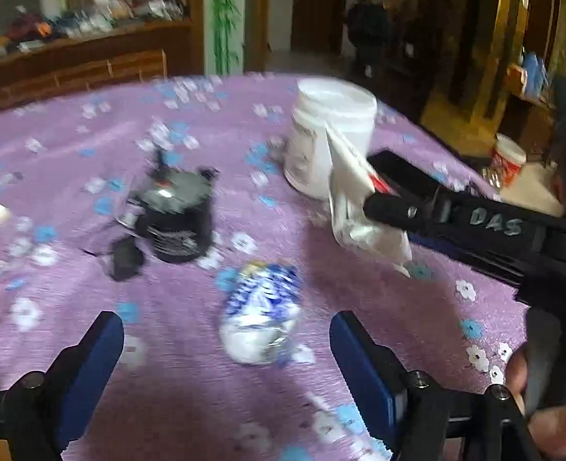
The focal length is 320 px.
Q: Quick one: depth of pixel [476, 378] in millimeters?
A: Roughly 194 mm.
Q: If I'm looking through this camera, how far away is pixel [32, 295] in millimeters?
A: It's about 184 mm away.
Q: How far back from the lens is pixel [81, 387] in millimeters?
A: Approximately 65 mm.
Q: Estimate the distance from the camera to pixel [49, 300]. Measure in millimeters.
A: Depth: 189 mm.
Q: How far is pixel [94, 61] from where the picture was taken in millimeters?
A: Its depth is about 816 mm.
Q: Tell me how far into the scene pixel [391, 24] sits, measured from the camera. Measure in millimeters.
A: It's about 2590 mm away.
Q: the depth at pixel [179, 277] in millimeters?
A: Somewhere near 231 mm.
